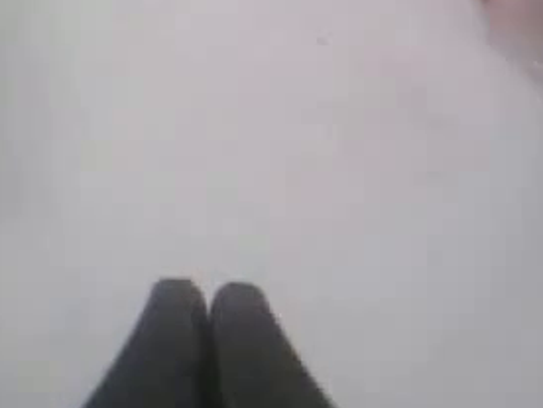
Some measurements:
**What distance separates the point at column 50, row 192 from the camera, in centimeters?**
24.7 centimeters

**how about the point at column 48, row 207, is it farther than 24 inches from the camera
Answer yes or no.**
no

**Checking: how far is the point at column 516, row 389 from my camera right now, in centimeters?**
26.1 centimeters

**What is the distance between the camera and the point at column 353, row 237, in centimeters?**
25.1 centimeters

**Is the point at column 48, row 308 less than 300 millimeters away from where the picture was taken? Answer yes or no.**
yes

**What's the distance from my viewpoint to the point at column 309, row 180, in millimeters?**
247 millimeters

